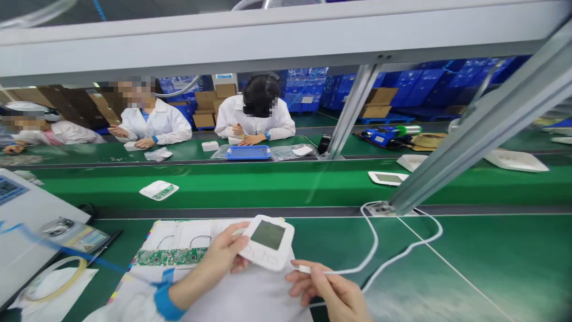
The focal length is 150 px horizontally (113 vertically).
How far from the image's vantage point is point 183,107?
274.1cm

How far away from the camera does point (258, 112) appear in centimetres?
69.8

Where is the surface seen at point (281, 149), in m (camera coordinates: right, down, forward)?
(-0.033, -0.084, 0.814)

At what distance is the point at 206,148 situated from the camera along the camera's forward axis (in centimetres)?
75.5

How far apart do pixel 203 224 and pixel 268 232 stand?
0.18 m

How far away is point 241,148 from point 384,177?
2.030 feet

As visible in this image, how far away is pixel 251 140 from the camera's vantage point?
2.873 feet

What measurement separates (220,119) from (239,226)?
84.0 cm

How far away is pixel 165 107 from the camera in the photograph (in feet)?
2.66

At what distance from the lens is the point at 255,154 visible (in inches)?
28.60

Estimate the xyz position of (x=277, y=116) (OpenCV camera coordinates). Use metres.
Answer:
(-0.065, -0.380, 0.969)

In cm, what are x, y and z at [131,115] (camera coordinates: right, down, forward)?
(-102.4, -41.7, 75.6)

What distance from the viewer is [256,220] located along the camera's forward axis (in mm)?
343

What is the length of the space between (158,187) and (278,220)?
46.1 centimetres

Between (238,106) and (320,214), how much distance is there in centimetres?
85.9

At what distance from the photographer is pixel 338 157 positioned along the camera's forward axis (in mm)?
777

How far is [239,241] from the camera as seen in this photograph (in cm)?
26.8
